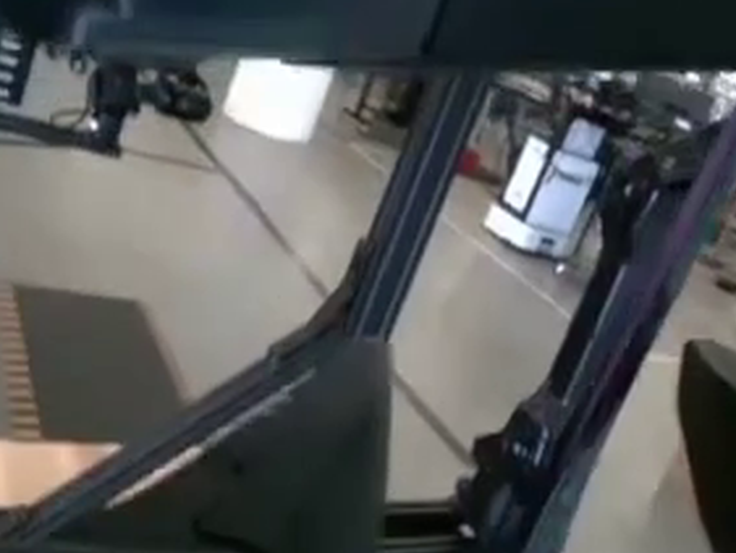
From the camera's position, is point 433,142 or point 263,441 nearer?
point 263,441

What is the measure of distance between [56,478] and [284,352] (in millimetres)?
246

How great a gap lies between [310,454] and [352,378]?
0.067ft

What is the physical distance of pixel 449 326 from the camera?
4.106 meters

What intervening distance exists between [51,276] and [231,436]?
10.427 feet

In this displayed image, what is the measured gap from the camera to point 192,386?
107.42 inches

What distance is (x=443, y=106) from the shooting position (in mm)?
595

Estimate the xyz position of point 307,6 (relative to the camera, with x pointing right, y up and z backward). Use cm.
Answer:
(-0.6, 2.7, -8.6)

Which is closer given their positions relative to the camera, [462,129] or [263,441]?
[263,441]

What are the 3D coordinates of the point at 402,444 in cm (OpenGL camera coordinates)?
(12.5, -56.5, -291.3)

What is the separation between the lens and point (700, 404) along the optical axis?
0.095 m

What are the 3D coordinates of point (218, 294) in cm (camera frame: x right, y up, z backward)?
(-56.2, -6.7, -338.1)

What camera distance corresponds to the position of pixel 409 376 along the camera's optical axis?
3.408 meters

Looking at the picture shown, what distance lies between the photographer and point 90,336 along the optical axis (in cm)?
278.4

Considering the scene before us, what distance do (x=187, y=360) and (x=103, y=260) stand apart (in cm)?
71.0

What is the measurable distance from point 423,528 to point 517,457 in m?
0.113

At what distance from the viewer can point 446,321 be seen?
4.128 metres

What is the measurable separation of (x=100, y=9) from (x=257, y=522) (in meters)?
0.046

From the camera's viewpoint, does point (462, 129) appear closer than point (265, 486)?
No

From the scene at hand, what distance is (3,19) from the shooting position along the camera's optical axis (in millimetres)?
82

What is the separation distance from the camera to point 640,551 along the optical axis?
2.759 m
